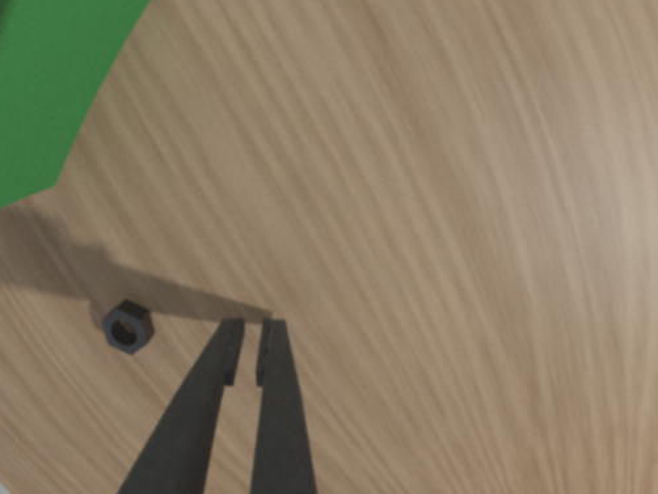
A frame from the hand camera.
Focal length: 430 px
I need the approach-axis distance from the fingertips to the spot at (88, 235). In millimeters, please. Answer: That'd be 6 mm.
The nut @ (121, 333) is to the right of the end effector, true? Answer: No
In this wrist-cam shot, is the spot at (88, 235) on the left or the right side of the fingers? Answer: The answer is left.
